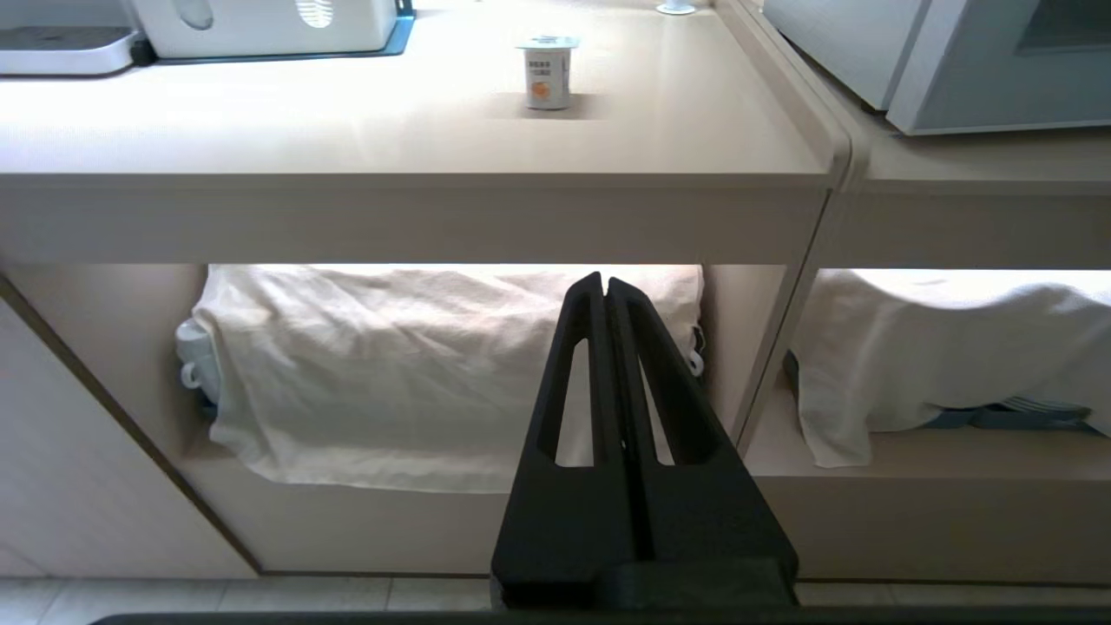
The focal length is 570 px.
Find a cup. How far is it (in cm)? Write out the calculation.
Pixel: (547, 73)
Opposite edges: (548, 36), (548, 109)
Span in the image = 109 - 36 = 73 px
Real span ≈ 6.7 cm
Depth = focal length · real span / span in the image = 570 · 6.7 / 73 = 52.3 cm
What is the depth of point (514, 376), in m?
0.805
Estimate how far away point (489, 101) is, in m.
0.589
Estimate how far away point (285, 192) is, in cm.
49.6
